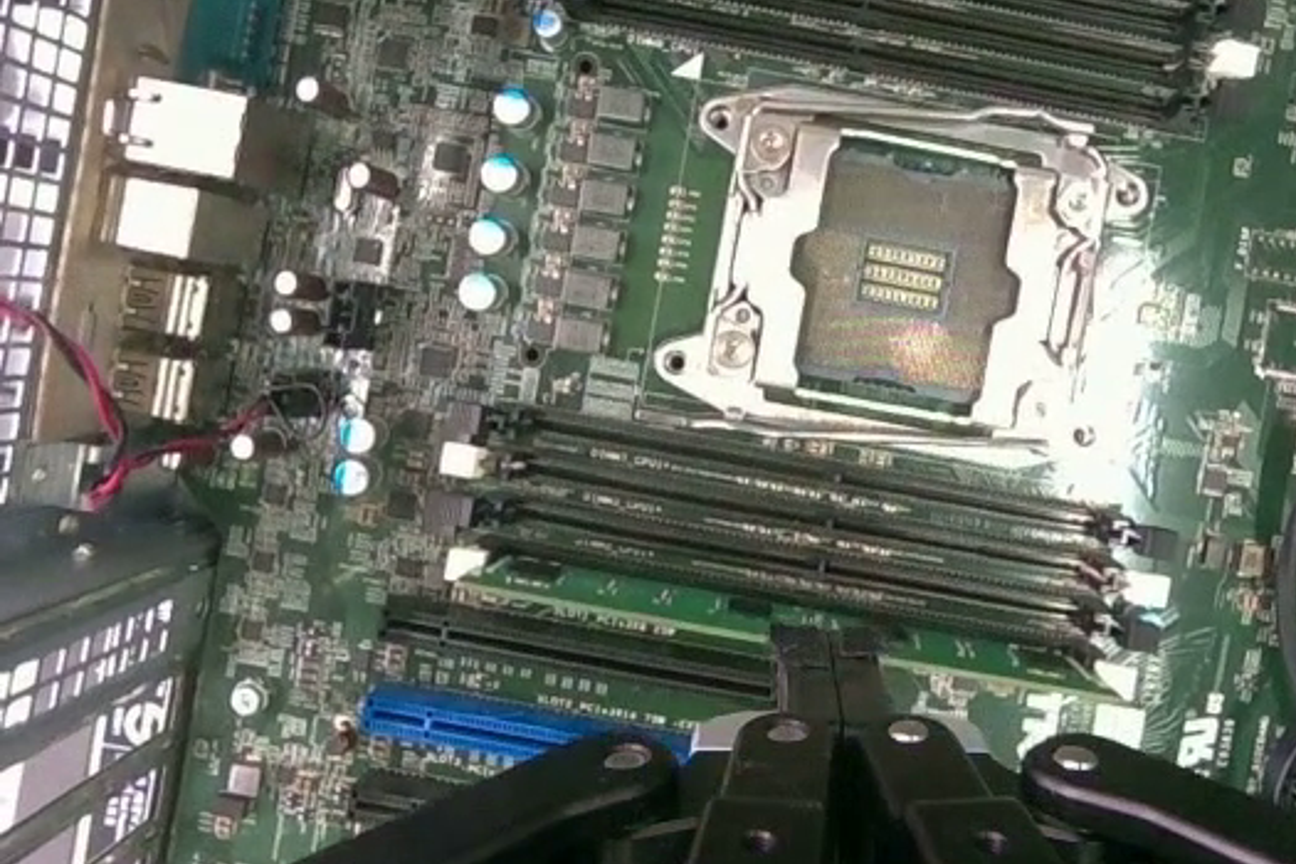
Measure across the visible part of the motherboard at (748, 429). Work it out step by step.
True span ≈ 25.4 cm
Endpoints: (148, 322), (1281, 525)
Span in pixels = sqrt((1281 - 148)^2 + (525 - 322)^2) = 1151 px
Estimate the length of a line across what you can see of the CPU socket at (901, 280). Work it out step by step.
True span ≈ 7.3 cm
Endpoints: (887, 432), (918, 108)
Span in pixels = sqrt((918 - 887)^2 + (432 - 108)^2) = 325 px
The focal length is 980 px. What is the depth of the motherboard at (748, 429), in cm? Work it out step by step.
Distance from the camera = focal length * true span / span in pixels = 980 * 25.4 / 1151 = 21.6 cm
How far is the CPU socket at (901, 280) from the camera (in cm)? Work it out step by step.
Distance from the camera = focal length * true span / span in pixels = 980 * 7.3 / 325 = 22.0 cm
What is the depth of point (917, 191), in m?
0.218
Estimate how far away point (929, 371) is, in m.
0.218
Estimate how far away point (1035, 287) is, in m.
0.218
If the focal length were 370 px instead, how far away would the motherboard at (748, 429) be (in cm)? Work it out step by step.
Distance from the camera = focal length * true span / span in pixels = 370 * 25.4 / 1151 = 8.2 cm
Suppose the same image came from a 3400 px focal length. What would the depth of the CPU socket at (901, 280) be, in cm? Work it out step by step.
Distance from the camera = focal length * true span / span in pixels = 3400 * 7.3 / 325 = 76.4 cm
